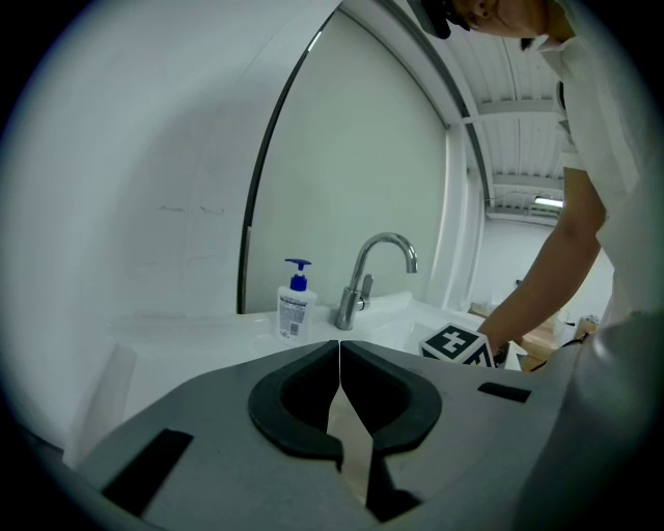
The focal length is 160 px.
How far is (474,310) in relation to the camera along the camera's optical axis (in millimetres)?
1644

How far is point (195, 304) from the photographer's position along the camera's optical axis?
232 mm

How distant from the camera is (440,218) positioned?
126.1cm

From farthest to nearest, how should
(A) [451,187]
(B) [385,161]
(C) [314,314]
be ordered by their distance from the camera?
(A) [451,187]
(B) [385,161]
(C) [314,314]

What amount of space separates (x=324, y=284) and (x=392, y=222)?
0.500 metres

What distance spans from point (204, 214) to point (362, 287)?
0.413 m

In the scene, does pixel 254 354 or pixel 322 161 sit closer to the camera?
pixel 254 354

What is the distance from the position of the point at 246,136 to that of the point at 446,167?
5.819 ft

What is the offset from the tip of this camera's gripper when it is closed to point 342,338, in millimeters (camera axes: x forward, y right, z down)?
(246, 11, 125)

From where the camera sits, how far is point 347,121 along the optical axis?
1.640ft

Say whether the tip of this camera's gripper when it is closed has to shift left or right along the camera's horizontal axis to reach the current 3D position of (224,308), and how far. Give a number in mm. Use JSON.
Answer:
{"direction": "left", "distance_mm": 226}

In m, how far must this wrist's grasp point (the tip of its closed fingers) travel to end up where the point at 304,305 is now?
0.178

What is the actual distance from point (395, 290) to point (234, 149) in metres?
0.990

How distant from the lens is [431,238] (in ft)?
3.848

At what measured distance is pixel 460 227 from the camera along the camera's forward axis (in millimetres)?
1192

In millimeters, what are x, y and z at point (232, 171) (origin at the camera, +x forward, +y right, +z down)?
(230, -184, -168)

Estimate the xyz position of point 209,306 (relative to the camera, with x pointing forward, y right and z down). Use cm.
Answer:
(24.9, -24.1, 8.1)

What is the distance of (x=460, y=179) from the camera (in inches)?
45.41

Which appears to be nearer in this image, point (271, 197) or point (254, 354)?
point (254, 354)

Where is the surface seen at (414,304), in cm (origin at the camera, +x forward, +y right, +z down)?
(70.2, 38.5, 19.4)

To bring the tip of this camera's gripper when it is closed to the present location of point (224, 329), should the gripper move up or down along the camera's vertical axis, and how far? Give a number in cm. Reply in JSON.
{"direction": "down", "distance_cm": 7.0}

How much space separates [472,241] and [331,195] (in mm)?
2360

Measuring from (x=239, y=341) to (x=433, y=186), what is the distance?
148.2cm

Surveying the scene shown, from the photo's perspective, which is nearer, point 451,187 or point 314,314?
point 314,314

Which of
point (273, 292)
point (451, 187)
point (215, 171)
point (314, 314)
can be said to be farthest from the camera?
point (451, 187)

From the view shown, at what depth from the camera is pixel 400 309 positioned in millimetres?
635

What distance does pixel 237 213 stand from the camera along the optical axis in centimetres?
25.2
